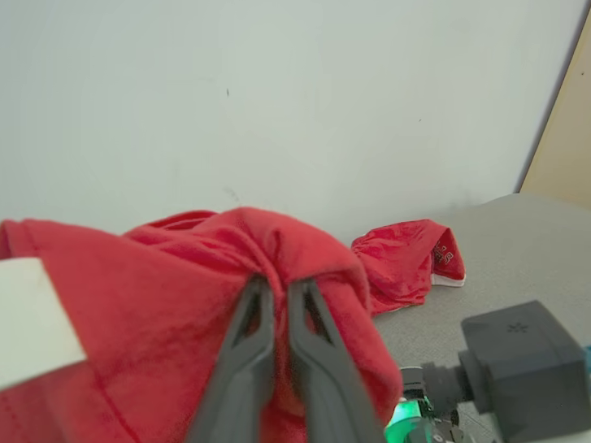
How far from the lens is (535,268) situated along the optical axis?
27.63 inches

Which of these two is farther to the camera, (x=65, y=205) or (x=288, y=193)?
(x=288, y=193)

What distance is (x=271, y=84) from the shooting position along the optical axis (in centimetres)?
65.4

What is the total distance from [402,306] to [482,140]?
87.7 centimetres

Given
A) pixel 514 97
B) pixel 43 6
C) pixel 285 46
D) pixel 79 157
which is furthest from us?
pixel 514 97

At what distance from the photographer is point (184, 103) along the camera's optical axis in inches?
22.19

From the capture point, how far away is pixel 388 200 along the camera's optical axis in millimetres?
1021

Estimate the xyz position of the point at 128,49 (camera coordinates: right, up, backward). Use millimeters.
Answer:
(-206, 211, -487)

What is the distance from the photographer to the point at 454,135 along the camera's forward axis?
111.4 cm

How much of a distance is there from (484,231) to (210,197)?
569 mm

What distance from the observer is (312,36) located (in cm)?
67.7

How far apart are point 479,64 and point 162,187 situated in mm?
881

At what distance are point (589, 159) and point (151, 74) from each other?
143.6cm

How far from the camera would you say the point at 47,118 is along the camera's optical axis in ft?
1.47

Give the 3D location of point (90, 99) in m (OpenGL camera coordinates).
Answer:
(-0.249, 0.148, -0.475)

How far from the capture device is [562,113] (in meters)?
1.39

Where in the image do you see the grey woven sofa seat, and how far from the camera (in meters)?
[563,253], 0.780 meters

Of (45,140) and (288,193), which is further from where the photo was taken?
(288,193)
